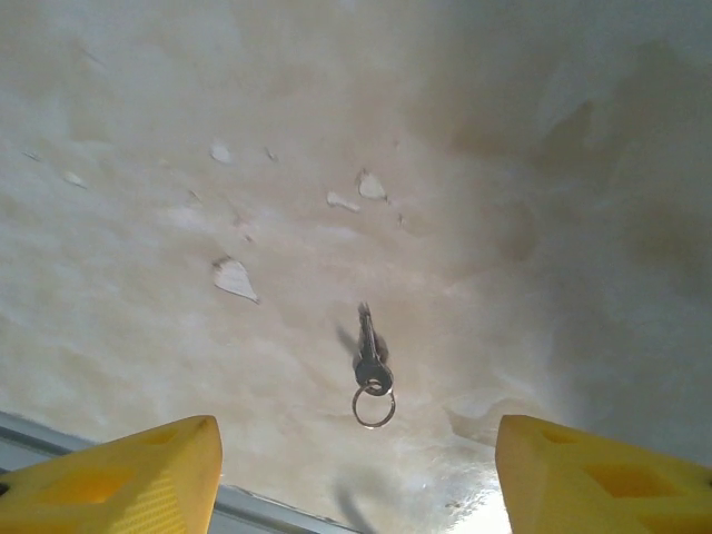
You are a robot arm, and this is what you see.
- lens-to-marbled table at pixel column 134, row 289 distance: 16 cm
- depth of the point at column 197, row 240: 15 cm
- Distance (the key at pixel column 371, row 354, the point at column 213, row 379): 6 cm
- farthest of the point at column 359, row 477 and the key at pixel column 371, row 354: the point at column 359, row 477
- camera-to-point at column 213, row 379 distance: 17 cm
- depth to the point at column 102, row 61: 13 cm
- nearest pick (the point at column 445, row 31, the point at column 1, row 260): the point at column 445, row 31
- the point at column 372, row 379 camera distance: 15 cm
